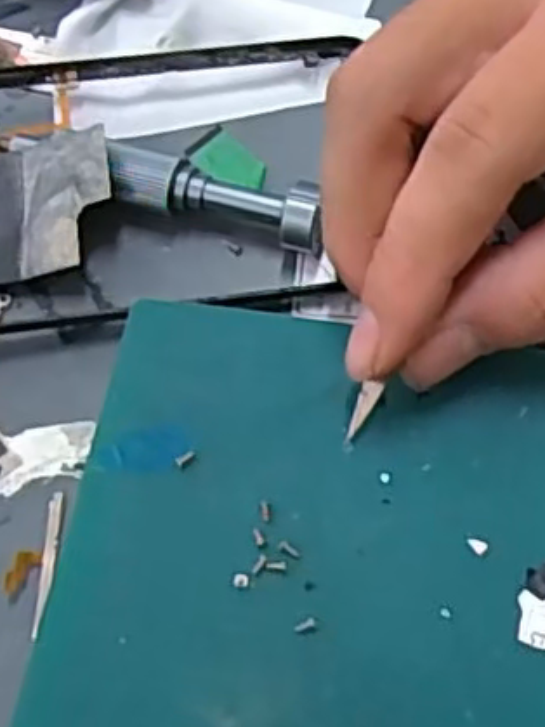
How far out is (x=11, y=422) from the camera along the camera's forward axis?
25.8 cm

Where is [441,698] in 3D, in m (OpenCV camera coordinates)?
(0.033, 0.065, 0.207)

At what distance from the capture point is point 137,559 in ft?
0.73

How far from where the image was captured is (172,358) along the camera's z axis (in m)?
0.24

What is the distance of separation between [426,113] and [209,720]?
128mm

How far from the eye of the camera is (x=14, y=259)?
0.27 meters

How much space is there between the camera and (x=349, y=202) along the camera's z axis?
21.6 centimetres

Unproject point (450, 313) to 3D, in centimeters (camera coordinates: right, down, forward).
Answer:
(3.7, -1.1, 21.6)

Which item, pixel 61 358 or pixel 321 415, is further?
pixel 61 358

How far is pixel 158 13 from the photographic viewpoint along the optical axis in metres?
0.30

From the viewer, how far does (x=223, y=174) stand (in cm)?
28.1

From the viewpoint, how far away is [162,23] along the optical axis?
29.8 centimetres

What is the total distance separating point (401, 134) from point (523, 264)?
0.04 meters

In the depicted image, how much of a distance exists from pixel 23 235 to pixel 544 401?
0.442 ft

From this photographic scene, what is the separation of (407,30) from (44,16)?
0.14 meters

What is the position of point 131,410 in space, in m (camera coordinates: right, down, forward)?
(-0.031, 0.010, 0.237)

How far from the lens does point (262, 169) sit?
28.1cm

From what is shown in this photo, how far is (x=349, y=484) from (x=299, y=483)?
0.035 feet

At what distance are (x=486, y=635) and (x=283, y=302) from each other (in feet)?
0.31
